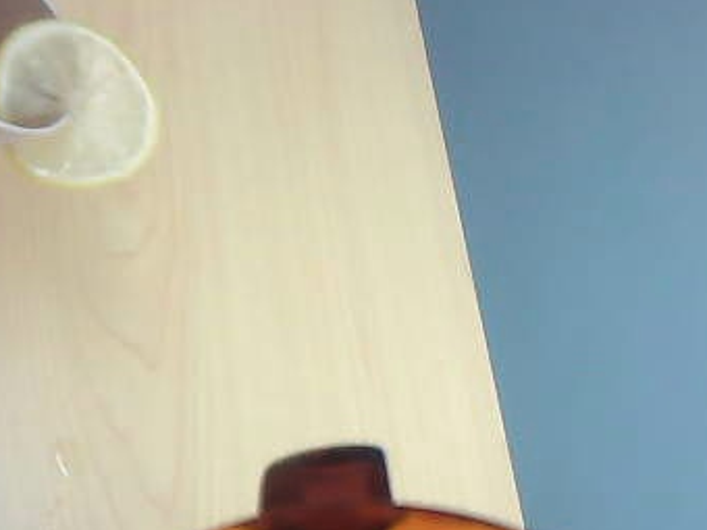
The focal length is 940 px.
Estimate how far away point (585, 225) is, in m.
1.843
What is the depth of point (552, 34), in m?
2.035
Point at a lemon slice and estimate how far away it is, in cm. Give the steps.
Position in the image: (59, 69)
Opposite edges: (73, 23), (73, 183)
Size in the image = 183 - 23 = 160 px
Physical size: about 5.4 cm
Depth = focal length * physical size / size in the image = 940 * 5.4 / 160 = 31.7 cm
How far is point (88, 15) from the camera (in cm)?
49.4
